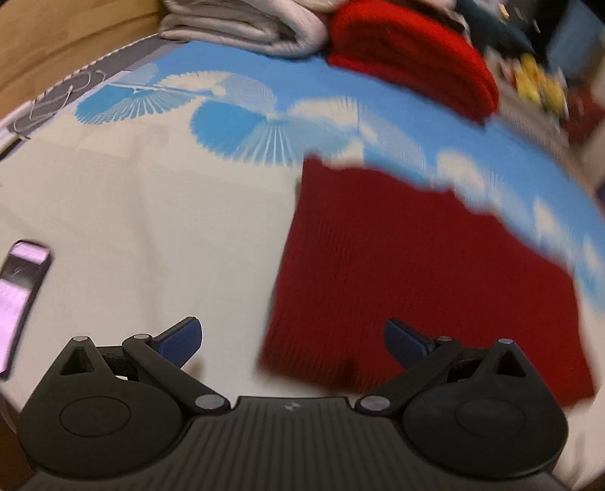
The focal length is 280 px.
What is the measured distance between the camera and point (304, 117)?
466 mm

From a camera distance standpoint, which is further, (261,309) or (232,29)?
(232,29)

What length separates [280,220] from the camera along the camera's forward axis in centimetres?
31.9

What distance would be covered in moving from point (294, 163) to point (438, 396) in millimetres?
364

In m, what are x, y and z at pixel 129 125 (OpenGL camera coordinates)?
(-0.275, 0.210, -0.377)

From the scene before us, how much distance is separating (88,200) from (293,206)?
26.5 cm

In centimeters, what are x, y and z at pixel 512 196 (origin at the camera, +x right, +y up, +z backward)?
(50.6, 12.7, -50.0)

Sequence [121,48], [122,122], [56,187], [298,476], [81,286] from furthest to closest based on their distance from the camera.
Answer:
[121,48], [122,122], [56,187], [81,286], [298,476]

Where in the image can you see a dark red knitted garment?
(423,272)

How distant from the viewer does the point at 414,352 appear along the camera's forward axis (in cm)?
10.3

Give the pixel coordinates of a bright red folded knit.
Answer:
(411, 56)

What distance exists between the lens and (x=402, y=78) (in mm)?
677

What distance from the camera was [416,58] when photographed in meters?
0.60

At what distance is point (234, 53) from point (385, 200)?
2.152 ft

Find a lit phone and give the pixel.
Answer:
(19, 298)

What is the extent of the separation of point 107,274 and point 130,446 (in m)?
0.25

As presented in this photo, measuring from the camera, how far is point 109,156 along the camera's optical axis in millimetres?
329

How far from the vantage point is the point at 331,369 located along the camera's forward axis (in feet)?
0.65

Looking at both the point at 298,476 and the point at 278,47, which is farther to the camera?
the point at 278,47

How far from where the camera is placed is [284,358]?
0.20 m
